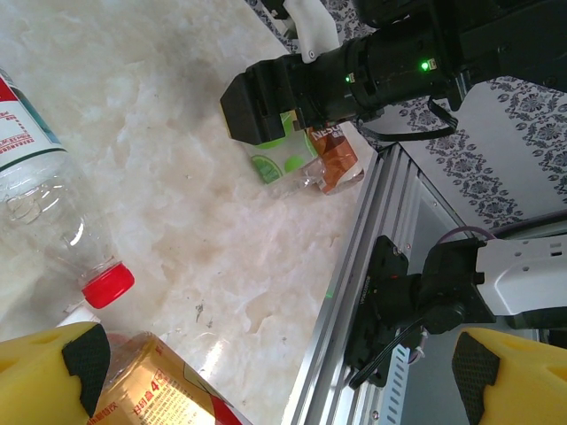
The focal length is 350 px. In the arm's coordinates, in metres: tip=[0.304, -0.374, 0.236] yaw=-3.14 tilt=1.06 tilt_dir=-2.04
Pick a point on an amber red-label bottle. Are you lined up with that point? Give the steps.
Amber red-label bottle: pixel (151, 394)
Going straight down, the gripper lands at: (89, 362)
Gap right in the picture ≈ 0.025 m
Gap up in the picture ≈ -0.018 m
Picture right, in the arm's axes = (cos(yaw), sin(yaw)) = (cos(-3.14), sin(-3.14)) = (-1.000, -0.002)
Picture up, in the arm's axes = (-sin(yaw), cos(yaw)) = (0.002, -1.000)
Move = gap right × picture right + gap up × picture up = 0.025 × (-1.000, -0.002) + (-0.018) × (0.002, -1.000) = (-0.025, 0.018) m
Goal = tip + move = (0.304, -0.374) + (-0.025, 0.018) = (0.279, -0.356) m
Length of the move = √((-0.025)² + 0.018²) = 0.031 m
Lined up (within 0.02 m)? 0.031 ≥ 0.02, so no
